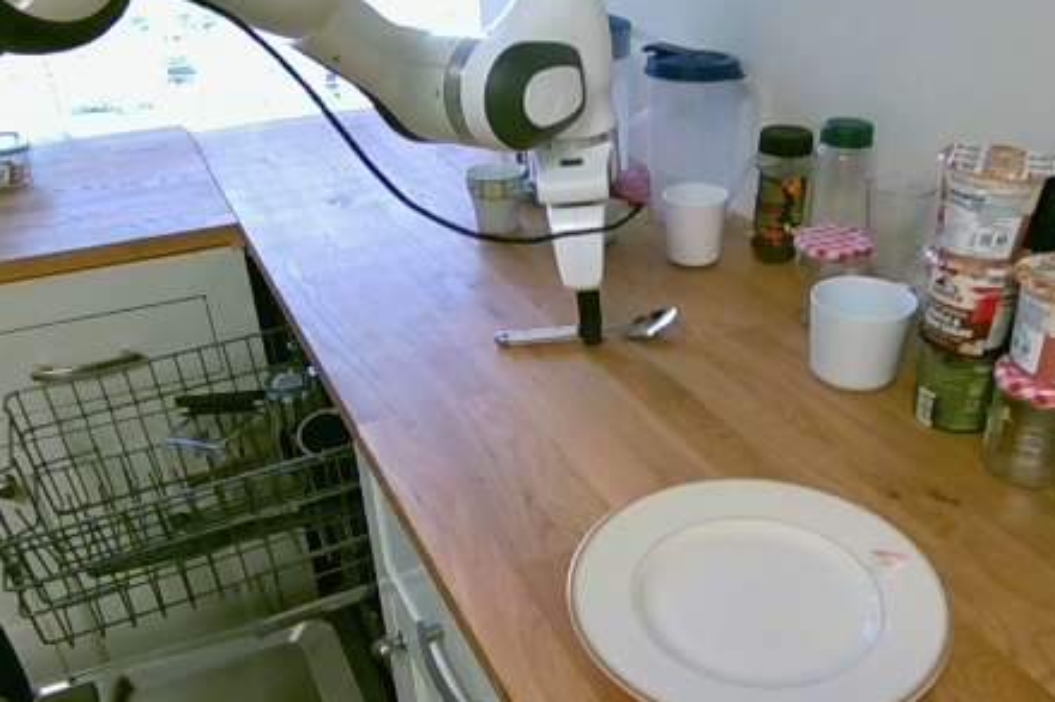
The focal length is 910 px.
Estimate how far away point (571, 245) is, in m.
0.82
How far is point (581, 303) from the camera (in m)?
0.92
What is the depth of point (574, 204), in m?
0.82
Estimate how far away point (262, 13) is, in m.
0.57
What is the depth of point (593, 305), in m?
0.92
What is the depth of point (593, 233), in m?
0.82
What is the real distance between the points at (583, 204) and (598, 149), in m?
0.06
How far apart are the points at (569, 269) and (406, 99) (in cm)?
19.9
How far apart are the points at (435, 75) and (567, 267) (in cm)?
19.4
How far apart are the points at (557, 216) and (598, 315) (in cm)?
14.1
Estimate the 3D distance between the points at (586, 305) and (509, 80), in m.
0.26
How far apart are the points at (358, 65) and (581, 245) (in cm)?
23.4
